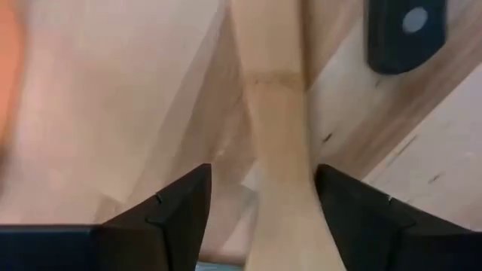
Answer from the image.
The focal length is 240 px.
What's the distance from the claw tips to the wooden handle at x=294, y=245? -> 39 millimetres
